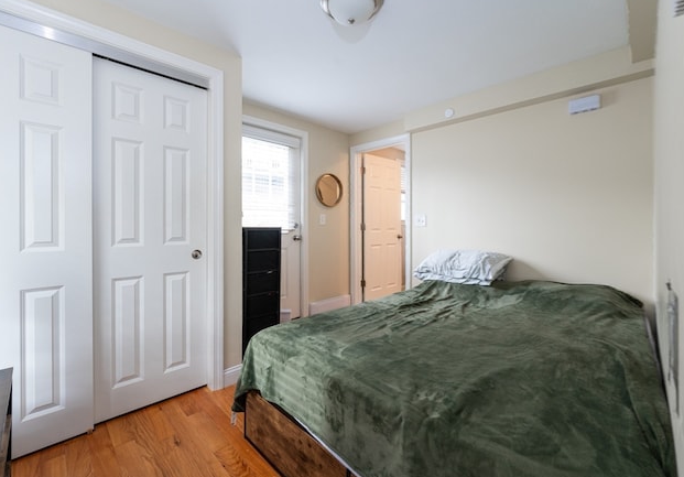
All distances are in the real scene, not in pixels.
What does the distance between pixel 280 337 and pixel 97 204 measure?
1.27 m

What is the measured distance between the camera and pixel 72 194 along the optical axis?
162 cm

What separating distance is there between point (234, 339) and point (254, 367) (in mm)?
782

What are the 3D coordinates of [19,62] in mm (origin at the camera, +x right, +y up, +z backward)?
(-1531, 836, -1477)

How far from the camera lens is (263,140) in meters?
3.24

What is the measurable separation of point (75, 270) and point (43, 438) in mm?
841

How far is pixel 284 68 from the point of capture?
242 cm

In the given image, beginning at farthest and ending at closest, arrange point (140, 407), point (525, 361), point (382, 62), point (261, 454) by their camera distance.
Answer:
1. point (382, 62)
2. point (140, 407)
3. point (261, 454)
4. point (525, 361)

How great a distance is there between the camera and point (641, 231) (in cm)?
218

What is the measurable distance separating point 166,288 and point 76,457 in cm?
90

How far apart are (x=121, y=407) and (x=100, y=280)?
0.75 metres

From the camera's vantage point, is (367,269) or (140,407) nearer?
(140,407)

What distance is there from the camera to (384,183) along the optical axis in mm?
4345

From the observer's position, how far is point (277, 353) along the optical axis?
4.69ft

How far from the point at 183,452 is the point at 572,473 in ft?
5.40

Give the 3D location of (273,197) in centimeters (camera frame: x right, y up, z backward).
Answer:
(-73, 44, -338)

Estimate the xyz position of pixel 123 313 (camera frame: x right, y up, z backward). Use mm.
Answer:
(-1273, -436, -1832)

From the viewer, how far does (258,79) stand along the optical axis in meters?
2.60

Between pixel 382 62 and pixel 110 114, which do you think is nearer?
pixel 110 114

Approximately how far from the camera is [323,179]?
3.75m

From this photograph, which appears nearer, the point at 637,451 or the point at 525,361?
the point at 637,451

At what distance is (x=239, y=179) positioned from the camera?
7.36ft

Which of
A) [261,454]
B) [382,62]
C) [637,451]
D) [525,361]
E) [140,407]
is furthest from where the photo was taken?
[382,62]
